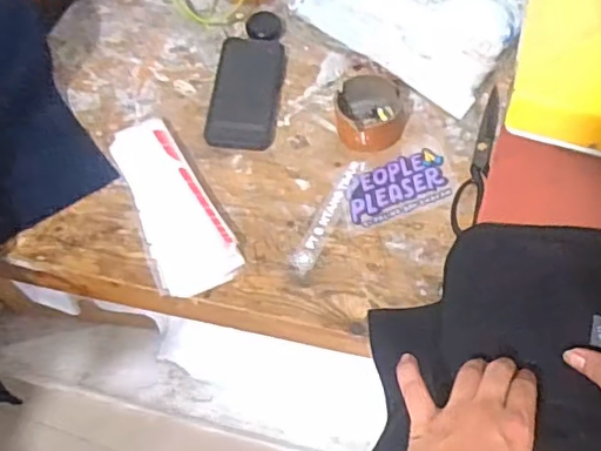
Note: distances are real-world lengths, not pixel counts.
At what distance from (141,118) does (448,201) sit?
1.326 feet

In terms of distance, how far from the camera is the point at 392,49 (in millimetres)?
884

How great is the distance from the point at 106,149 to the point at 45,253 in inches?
6.00

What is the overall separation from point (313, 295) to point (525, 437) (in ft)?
1.14

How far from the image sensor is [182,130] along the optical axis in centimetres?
87.9

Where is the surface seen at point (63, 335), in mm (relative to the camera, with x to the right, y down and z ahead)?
(-470, 233, 1462)

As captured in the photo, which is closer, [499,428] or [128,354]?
[499,428]

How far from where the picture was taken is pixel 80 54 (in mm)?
966

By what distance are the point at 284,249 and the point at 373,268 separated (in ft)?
0.34

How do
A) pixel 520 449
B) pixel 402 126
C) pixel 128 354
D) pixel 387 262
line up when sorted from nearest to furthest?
1. pixel 520 449
2. pixel 387 262
3. pixel 402 126
4. pixel 128 354

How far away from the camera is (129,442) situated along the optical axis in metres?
1.44

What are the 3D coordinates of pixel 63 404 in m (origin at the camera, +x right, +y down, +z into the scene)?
(-0.480, 0.382, 1.478)

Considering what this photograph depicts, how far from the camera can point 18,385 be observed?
1504 millimetres

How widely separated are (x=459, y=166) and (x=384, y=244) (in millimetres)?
143

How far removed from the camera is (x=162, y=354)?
4.583ft

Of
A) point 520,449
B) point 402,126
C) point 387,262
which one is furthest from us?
point 402,126

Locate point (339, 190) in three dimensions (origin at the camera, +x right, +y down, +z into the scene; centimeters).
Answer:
(5.2, -4.0, 80.0)

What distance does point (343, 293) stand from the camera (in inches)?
28.71

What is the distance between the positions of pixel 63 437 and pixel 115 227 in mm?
831

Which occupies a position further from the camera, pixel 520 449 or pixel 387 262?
pixel 387 262

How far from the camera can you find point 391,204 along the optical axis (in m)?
0.79

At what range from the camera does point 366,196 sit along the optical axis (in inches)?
31.21

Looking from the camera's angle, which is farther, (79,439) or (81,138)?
(79,439)
